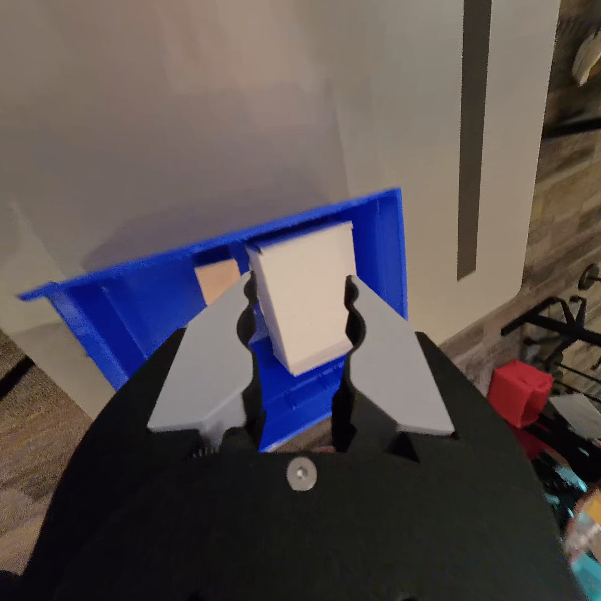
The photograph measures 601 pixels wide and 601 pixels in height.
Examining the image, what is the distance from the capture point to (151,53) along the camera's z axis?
20.5cm

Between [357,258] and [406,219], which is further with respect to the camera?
[406,219]

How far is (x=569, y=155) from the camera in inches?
62.41

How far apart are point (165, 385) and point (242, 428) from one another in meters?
0.025

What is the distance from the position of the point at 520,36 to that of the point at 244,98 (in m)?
0.400

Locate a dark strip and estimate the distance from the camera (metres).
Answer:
[471, 130], 0.359 metres

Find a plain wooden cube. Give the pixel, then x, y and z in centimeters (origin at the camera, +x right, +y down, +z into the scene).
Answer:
[217, 280], at (-8.1, -1.9, 24.7)

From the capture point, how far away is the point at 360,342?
8.9cm

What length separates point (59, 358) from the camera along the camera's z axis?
0.248 meters

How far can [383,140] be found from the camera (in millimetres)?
311

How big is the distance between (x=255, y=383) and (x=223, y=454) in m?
0.022

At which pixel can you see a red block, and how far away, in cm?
(520,403), 198.2 cm

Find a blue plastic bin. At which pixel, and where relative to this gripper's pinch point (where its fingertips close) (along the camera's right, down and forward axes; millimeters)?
(130, 312), offset (-176, 27, 108)

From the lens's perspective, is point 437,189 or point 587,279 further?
point 587,279

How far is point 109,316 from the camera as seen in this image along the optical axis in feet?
0.778

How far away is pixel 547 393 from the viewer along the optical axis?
6.778 ft

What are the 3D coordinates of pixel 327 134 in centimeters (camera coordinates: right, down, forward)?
(3.0, -18.6, 28.1)

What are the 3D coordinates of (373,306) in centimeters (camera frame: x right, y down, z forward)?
(3.0, 0.2, 10.5)

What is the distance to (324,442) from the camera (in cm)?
151.7

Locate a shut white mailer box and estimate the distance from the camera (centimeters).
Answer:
[305, 292], 27.1 centimeters

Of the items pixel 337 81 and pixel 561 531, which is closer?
pixel 337 81

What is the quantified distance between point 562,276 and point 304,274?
2825 millimetres
